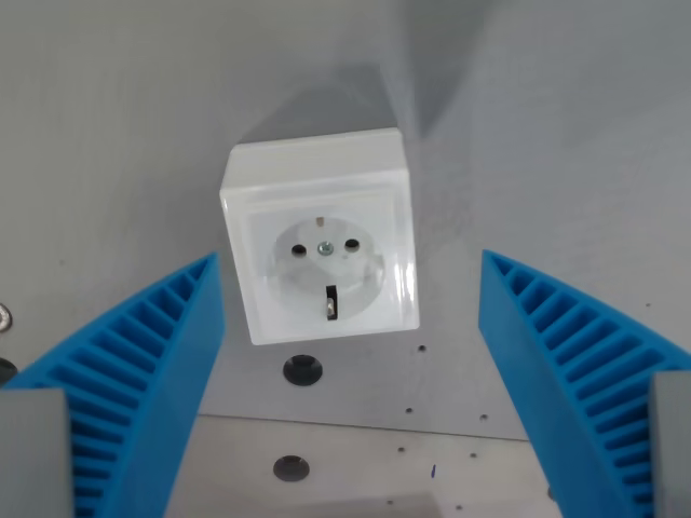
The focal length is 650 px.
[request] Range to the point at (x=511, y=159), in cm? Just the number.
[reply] 25.1
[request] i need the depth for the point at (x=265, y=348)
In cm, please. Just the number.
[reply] 29.0
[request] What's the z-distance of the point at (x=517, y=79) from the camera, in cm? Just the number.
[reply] 23.7
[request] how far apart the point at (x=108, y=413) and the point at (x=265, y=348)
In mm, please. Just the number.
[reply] 186
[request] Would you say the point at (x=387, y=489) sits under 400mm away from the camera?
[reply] yes
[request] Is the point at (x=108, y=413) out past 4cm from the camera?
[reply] yes
